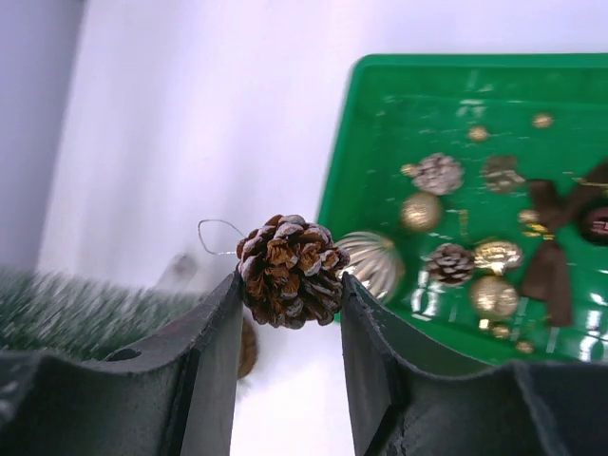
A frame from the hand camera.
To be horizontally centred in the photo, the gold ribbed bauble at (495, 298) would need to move left.
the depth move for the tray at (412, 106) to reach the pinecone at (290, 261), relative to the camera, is closer
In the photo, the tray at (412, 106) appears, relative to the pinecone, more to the right.
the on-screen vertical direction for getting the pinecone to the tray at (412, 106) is up
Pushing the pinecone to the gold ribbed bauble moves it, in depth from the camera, farther
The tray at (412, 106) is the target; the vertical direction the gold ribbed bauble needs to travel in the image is up.
